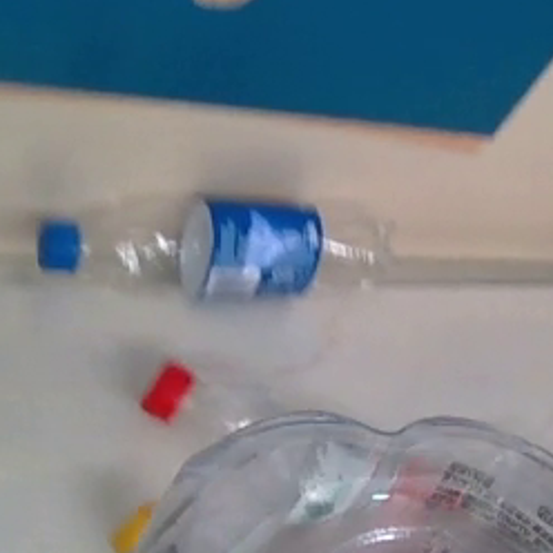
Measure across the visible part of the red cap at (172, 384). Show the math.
Actual size ≈ 3.1 cm
Edges: (154, 415), (184, 366)
Size in pixels = √((184 - 154)² + (415 - 366)²) = 57 px
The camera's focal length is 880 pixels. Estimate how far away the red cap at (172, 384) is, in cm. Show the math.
Distance from the camera = focal length × actual size / size in pixels = 880 × 3.1 / 57 = 47.9 cm
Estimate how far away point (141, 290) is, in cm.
55.4
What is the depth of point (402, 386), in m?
0.606
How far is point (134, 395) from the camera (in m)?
0.510
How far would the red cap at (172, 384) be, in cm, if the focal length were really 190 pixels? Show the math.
Distance from the camera = focal length × actual size / size in pixels = 190 × 3.1 / 57 = 10.3 cm
